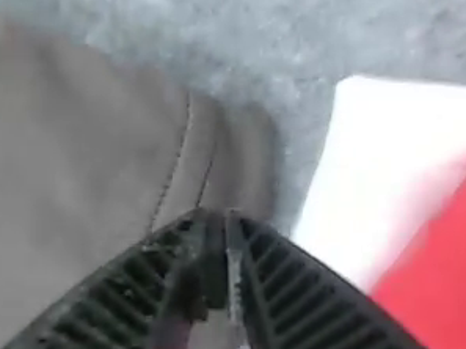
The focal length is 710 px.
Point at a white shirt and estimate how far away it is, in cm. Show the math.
Pixel: (405, 162)
Endpoints: (334, 104), (444, 200)
Size in pixels = sqrt((444 - 334)^2 + (200 - 104)^2) = 146 px
Actual size: about 3.4 cm
Distance = focal length * actual size / size in pixels = 710 * 3.4 / 146 = 16.5 cm
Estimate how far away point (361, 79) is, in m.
0.17
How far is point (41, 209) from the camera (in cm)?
17.6
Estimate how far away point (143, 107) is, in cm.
16.8
